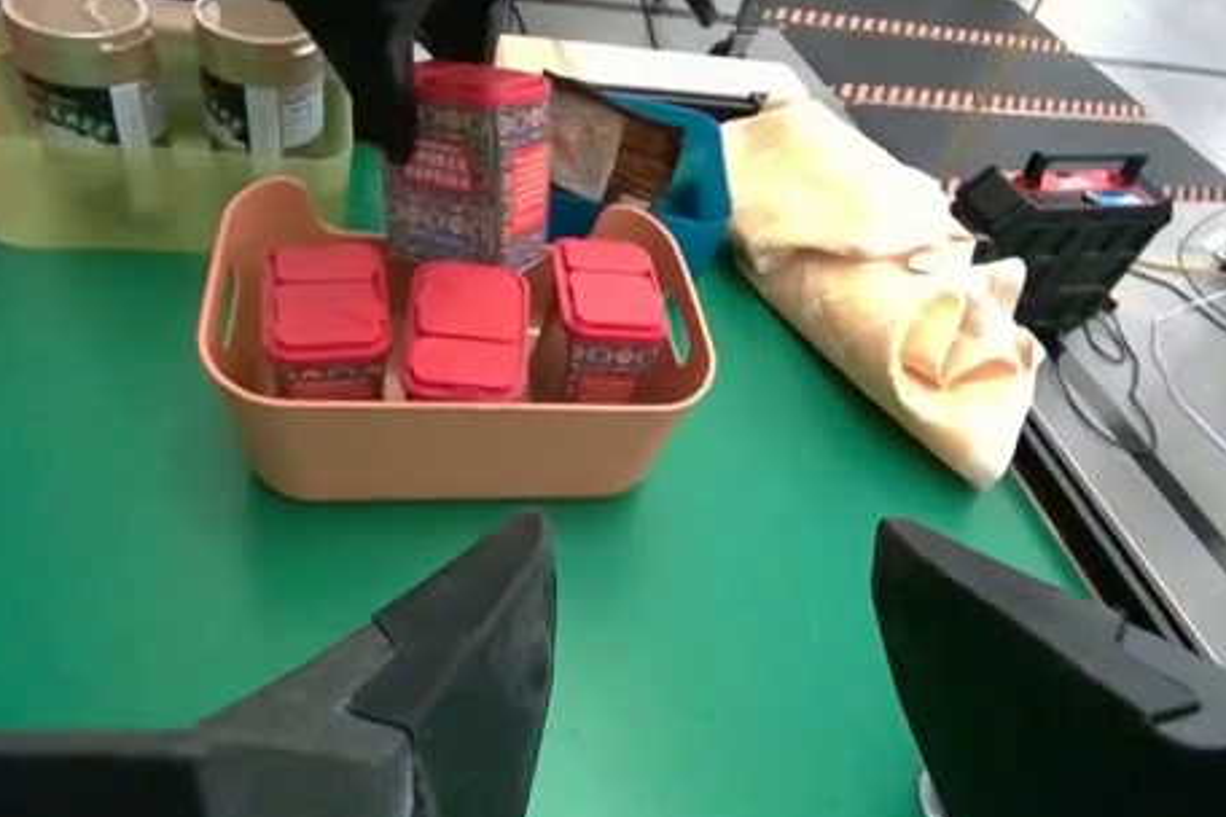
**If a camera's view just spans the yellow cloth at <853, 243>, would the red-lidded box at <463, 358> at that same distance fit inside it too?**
yes

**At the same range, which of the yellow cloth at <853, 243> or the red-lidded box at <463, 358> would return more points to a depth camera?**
the yellow cloth

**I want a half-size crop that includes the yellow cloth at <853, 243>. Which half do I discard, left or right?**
left

